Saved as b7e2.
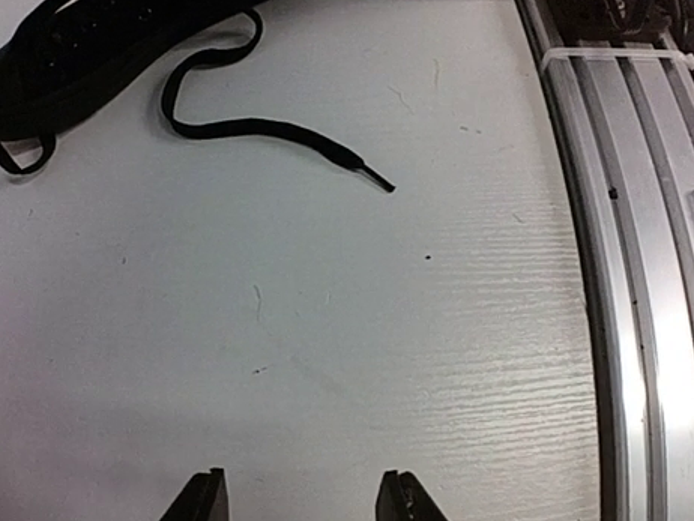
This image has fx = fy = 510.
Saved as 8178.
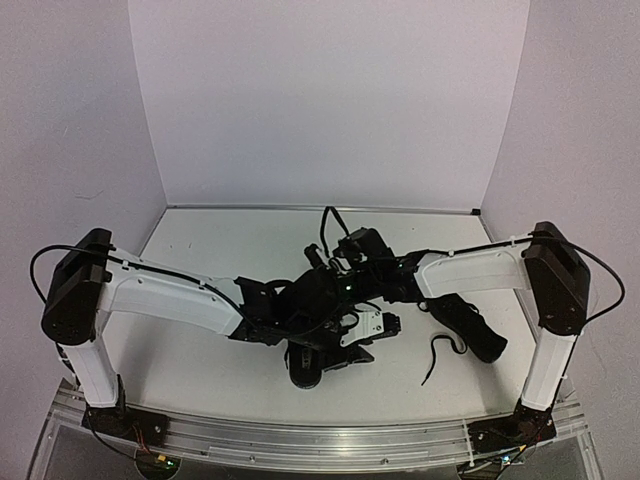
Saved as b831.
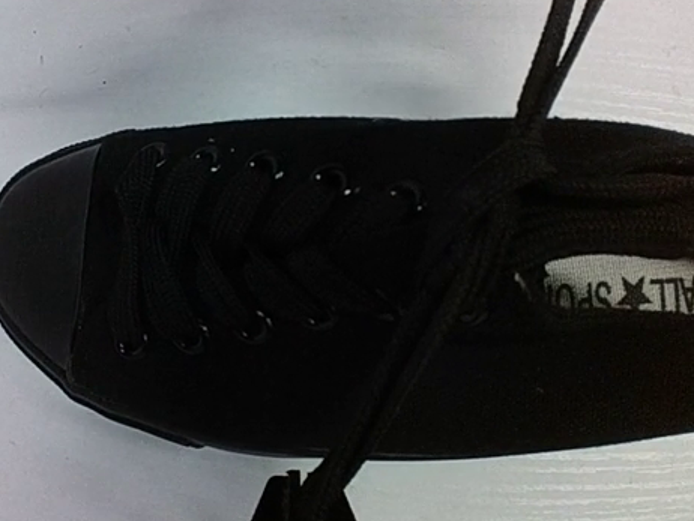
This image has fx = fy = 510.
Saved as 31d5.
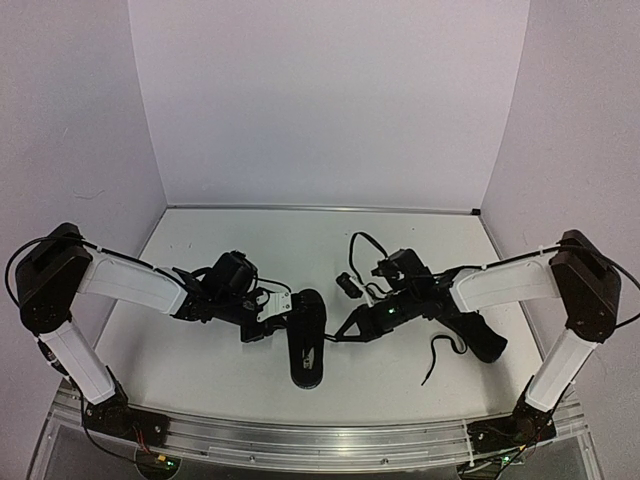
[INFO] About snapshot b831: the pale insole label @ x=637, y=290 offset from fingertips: Right by 6.3 cm, up by 4.0 cm, forward by 1.0 cm
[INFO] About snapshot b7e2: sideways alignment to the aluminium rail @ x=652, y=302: Right by 15.0 cm
